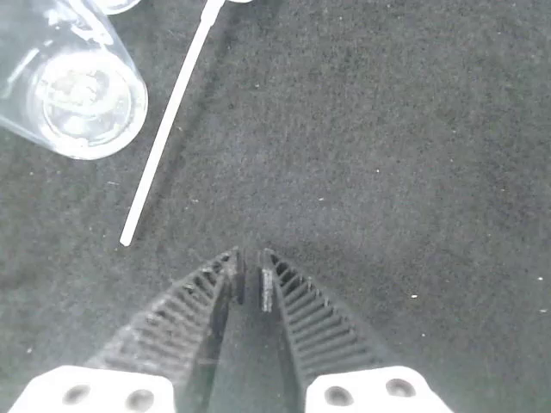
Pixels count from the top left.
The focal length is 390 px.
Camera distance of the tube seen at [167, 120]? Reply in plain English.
That's 15.1 cm.
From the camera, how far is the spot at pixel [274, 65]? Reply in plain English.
15.5 cm or so.
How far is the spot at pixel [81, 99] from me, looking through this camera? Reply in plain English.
I'd say 14.5 cm.
